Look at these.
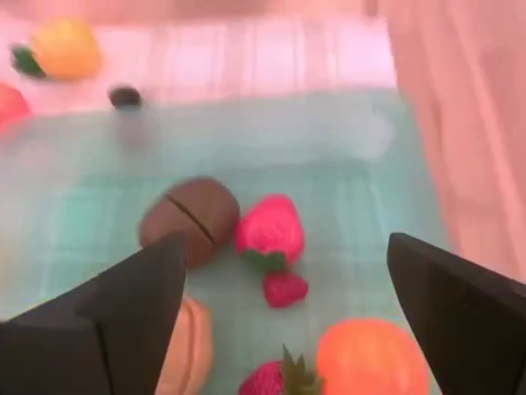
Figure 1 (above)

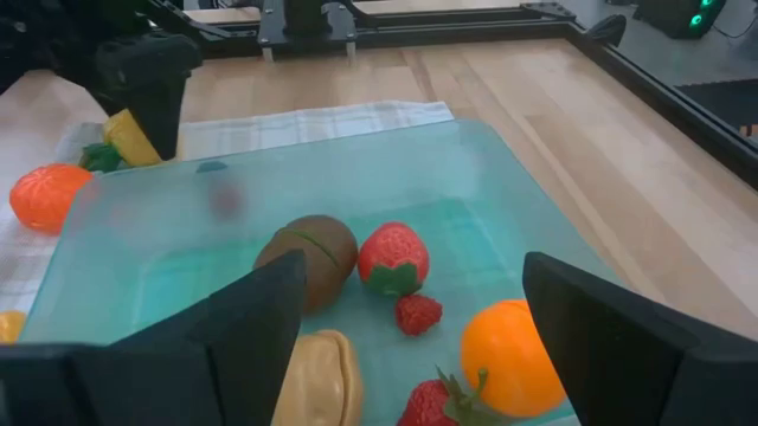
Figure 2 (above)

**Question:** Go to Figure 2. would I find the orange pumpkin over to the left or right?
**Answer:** Left

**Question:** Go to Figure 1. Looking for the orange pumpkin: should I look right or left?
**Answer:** Right

